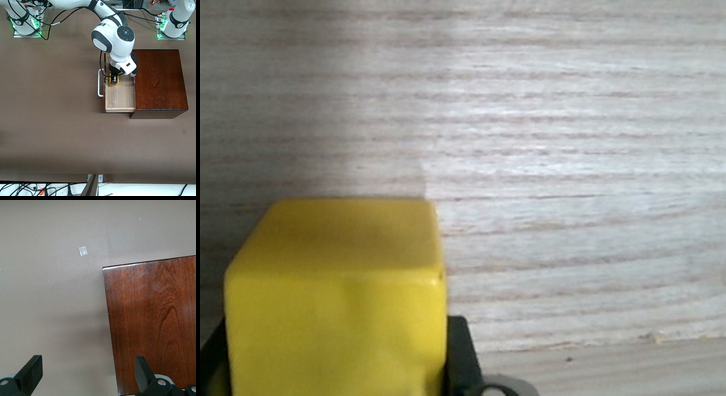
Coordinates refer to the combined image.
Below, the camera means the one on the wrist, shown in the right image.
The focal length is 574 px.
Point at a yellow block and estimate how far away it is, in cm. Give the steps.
Position in the image: (339, 325)
Edge pixels: (225, 329), (445, 329)
Apparent size = 445 - 225 = 220 px
Physical size ≈ 4.8 cm
Depth = focal length * physical size / apparent size = 574 * 4.8 / 220 = 12.5 cm
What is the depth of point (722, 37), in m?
0.168
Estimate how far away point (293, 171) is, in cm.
16.9
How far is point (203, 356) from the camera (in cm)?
13.2
